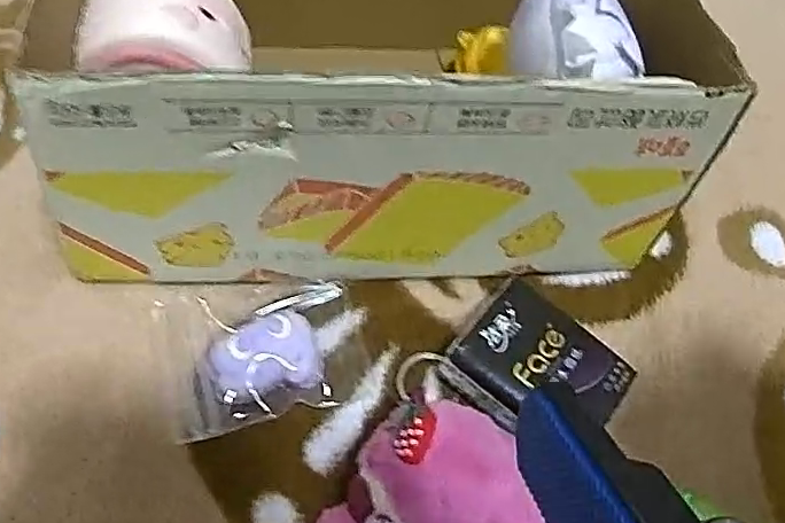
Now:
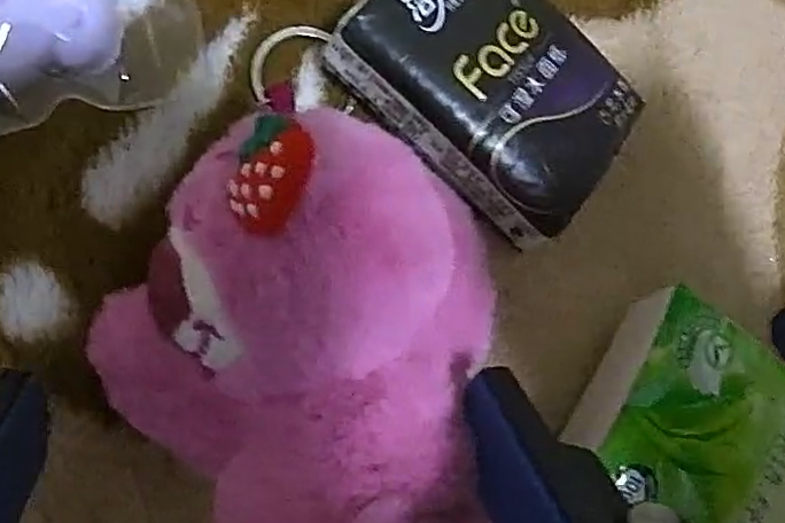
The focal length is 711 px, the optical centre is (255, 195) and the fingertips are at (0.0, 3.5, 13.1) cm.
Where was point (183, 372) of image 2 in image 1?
out of view
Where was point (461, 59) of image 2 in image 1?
[518, 365]
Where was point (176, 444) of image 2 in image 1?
out of view
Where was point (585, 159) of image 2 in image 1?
[598, 411]
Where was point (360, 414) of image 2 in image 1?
out of view
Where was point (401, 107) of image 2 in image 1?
[484, 396]
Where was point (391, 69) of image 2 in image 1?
[478, 375]
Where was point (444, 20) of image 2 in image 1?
[507, 343]
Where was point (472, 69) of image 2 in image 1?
[524, 370]
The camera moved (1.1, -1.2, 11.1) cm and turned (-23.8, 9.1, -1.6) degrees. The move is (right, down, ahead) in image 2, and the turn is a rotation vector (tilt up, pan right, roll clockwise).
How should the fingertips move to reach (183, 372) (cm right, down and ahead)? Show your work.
In image 1: out of view, so can't triangulate
Estimated depth ≈ 11.8 cm
Right of the camera = (x - centre x) · depth / focal length = (183 - 255) · 11.8 / 711 = -1.2 cm
Down from the camera = (y - centre y) · depth / focal length = (372 - 195) · 11.8 / 711 = 2.9 cm
Offset = (right, down, depth) - fingertips = (-1.2, 2.9, 11.8) - (0.0, 3.5, 13.1) = (-1.2, -0.6, -1.3) cm
Between the fingers? yes
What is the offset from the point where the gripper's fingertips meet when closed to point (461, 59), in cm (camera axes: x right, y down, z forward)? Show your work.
In image 1: (518, 365)
Lens distortion: too large to triangulate
Estimated depth ≈ 14.0 cm
Right of the camera ≈ 4.3 cm
Down from the camera ≈ -2.8 cm
Offset = (right, down, depth) - fingertips = (4.3, -2.8, 14.0) - (0.0, 3.5, 13.1) = (4.3, -6.3, 0.9) cm
Between the fingers? no
